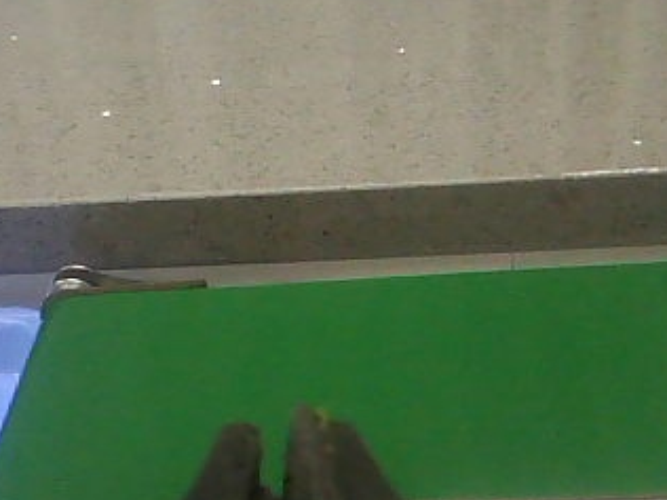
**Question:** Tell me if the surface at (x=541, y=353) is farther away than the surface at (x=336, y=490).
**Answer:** yes

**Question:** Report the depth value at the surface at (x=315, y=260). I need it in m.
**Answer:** 0.543

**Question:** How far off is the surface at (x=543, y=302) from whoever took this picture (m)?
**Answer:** 0.463

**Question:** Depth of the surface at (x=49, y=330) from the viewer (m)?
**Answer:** 0.468

